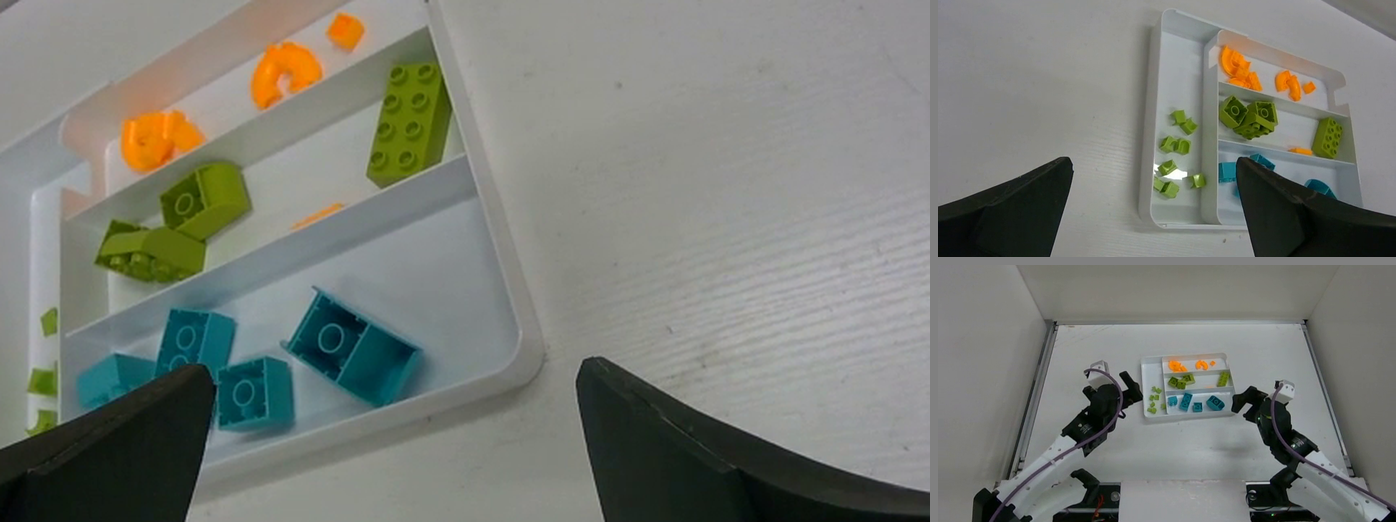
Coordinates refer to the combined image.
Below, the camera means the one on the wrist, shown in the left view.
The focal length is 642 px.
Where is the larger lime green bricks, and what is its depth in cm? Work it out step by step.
Pixel: (410, 117)
Endpoints: (378, 119), (447, 134)
Size in pixels = √((447 - 378)² + (134 - 119)²) = 71 px
Actual size ≈ 3.6 cm
Distance from the camera = focal length · actual size / size in pixels = 642 · 3.6 / 71 = 32.6 cm
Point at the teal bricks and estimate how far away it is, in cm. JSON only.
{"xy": [352, 348], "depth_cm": 28.6}
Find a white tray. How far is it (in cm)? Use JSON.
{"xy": [445, 272], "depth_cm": 31.3}
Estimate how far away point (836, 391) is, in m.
0.233
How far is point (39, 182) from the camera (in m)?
0.480
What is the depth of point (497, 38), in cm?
33.9
